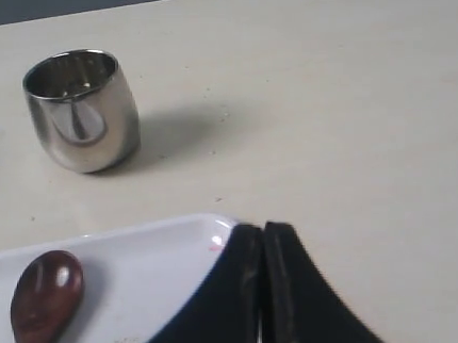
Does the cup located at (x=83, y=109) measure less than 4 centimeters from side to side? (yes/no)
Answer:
No.
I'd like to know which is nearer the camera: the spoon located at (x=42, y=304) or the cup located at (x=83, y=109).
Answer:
The spoon.
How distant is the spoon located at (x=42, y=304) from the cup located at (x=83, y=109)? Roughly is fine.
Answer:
Roughly 13 centimeters.
